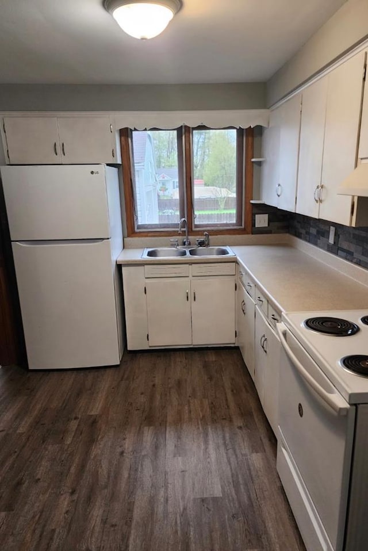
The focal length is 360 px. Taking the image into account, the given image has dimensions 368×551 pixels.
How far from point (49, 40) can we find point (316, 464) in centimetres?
261

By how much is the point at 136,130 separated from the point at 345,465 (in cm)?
312

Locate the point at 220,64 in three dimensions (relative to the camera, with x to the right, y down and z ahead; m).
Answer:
(0.27, -1.57, 2.65)

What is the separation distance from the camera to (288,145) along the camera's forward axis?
2643 mm

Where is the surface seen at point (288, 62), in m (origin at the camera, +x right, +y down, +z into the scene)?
(0.76, -1.55, 2.58)

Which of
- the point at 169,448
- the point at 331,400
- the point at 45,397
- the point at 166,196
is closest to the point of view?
the point at 331,400

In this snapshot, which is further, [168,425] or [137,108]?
[137,108]

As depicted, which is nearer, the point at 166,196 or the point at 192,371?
the point at 192,371

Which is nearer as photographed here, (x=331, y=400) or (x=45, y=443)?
(x=331, y=400)

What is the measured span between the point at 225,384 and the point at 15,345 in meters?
1.91

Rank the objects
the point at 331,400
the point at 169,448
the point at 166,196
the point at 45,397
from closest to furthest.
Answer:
the point at 331,400, the point at 169,448, the point at 45,397, the point at 166,196

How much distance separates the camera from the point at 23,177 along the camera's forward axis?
8.77 feet

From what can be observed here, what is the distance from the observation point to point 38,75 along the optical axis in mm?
2783

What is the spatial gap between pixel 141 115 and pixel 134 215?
910 millimetres

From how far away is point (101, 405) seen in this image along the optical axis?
8.48 feet

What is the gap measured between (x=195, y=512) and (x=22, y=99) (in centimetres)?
331

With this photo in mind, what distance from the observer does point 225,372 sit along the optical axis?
2953 millimetres

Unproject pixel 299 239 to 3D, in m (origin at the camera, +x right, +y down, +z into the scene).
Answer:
(1.06, -0.33, 3.26)

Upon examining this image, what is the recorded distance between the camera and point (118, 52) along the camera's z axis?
2348 millimetres

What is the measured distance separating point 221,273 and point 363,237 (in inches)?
48.4

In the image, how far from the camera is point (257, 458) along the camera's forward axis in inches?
80.5

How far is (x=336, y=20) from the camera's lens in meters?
1.84

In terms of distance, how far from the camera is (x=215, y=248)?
135 inches
